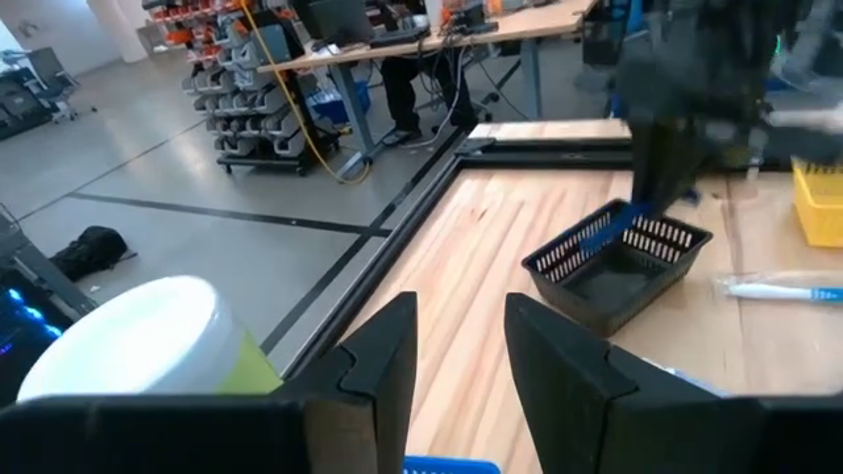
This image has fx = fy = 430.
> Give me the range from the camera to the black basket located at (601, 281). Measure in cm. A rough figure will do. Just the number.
47
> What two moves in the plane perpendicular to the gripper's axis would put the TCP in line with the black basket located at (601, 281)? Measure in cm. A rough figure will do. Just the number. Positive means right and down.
18, 14
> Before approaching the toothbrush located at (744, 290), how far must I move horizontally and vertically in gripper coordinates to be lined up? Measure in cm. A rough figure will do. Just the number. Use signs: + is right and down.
30, 13
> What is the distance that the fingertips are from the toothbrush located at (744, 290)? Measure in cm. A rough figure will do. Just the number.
43
